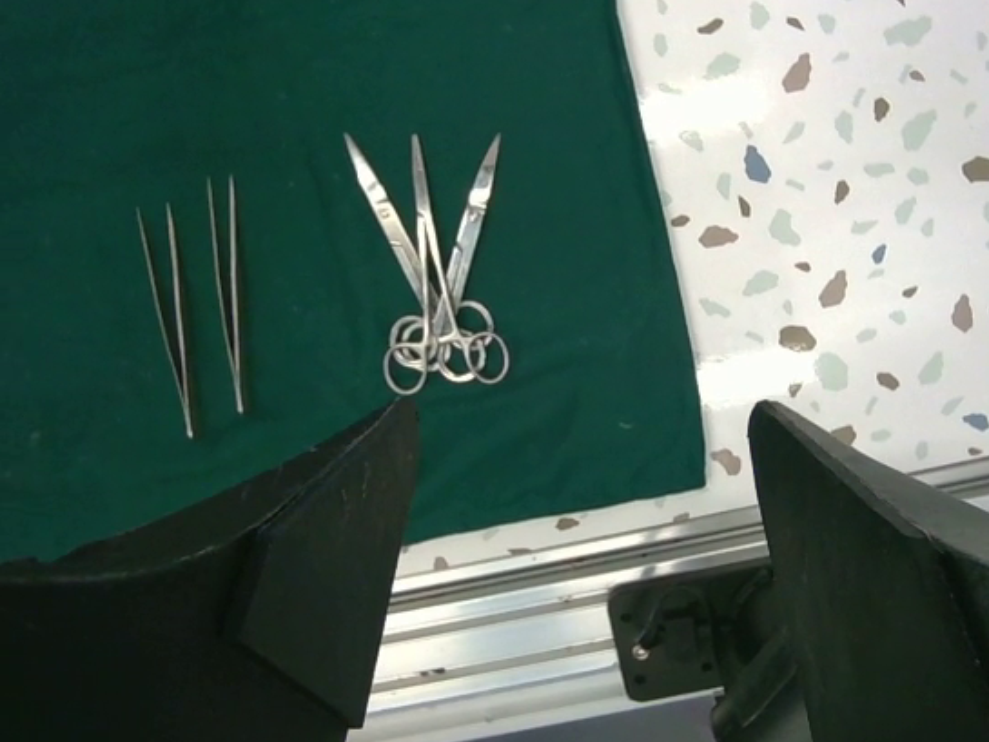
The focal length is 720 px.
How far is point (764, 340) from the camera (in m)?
0.403
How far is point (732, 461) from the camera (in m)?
0.412
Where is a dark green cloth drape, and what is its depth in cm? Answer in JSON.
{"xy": [231, 31], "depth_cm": 38.3}
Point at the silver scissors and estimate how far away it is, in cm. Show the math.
Pixel: (427, 340)
Edges: (423, 159), (432, 371)
Size in pixels = √((432 − 423)² + (371 − 159)²) = 212 px
Actual size ≈ 11.8 cm
Distance = focal length × actual size ÷ size in pixels = 720 × 11.8 ÷ 212 = 40.1 cm
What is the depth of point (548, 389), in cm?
40.4
